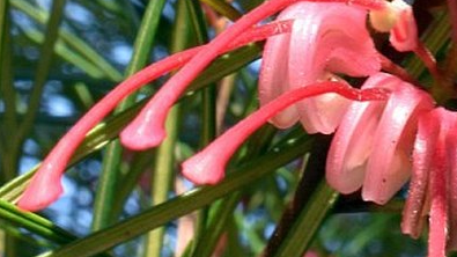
- length (the grevillea flower located at 188,73): 3.6 cm
- camera range to the grevillea flower located at 188,73: 18.2 cm
